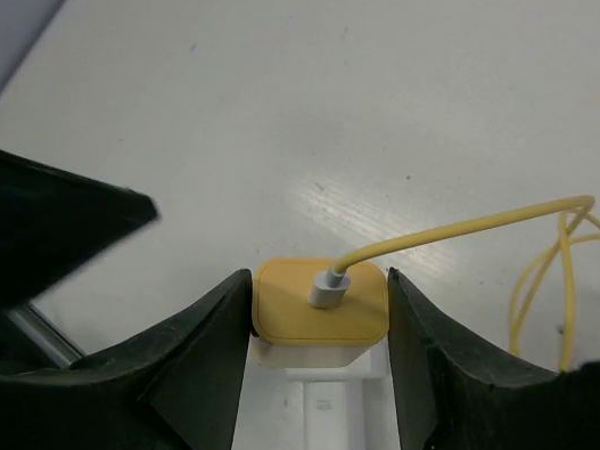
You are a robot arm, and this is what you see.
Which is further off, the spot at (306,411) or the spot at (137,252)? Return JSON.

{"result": "spot at (137,252)"}

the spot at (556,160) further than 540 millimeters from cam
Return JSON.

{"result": false}

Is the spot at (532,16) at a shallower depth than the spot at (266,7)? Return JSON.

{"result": true}

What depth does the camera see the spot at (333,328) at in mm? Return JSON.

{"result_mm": 130}

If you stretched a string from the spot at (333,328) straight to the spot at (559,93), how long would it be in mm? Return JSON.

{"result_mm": 313}

